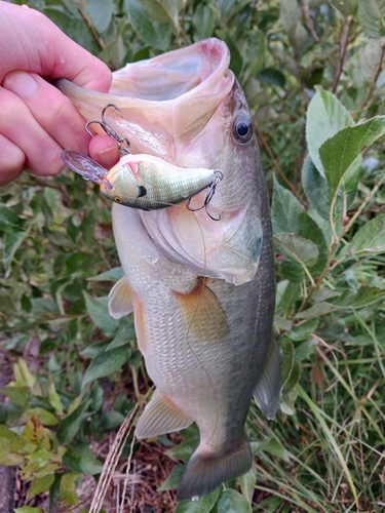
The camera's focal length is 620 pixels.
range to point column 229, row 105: 0.35 m
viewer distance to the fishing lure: 0.32 m
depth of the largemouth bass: 0.37 m
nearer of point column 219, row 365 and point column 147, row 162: Point column 147, row 162
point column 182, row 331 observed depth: 0.40 m
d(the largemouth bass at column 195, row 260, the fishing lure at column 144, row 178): 0.07 m
